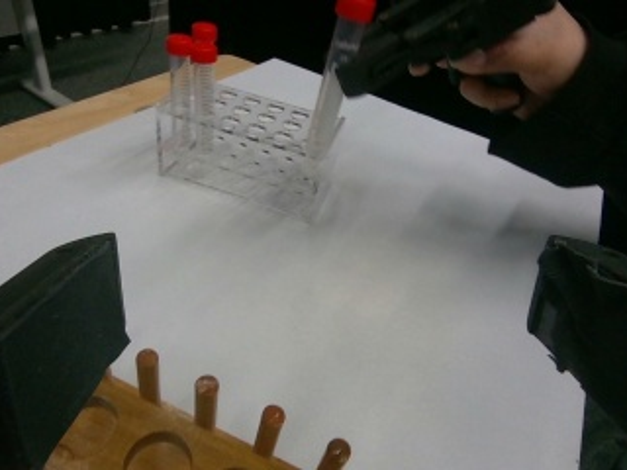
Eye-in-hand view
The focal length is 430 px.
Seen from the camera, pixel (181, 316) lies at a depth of eleven inches.
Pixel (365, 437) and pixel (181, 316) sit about six inches from each other.
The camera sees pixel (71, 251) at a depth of three inches.
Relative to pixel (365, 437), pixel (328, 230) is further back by five inches.
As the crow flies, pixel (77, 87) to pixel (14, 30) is twelve inches.
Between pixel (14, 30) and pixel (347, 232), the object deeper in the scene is pixel (14, 30).
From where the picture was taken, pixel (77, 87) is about sixty-nine inches away.
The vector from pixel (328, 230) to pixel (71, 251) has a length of thirteen inches.
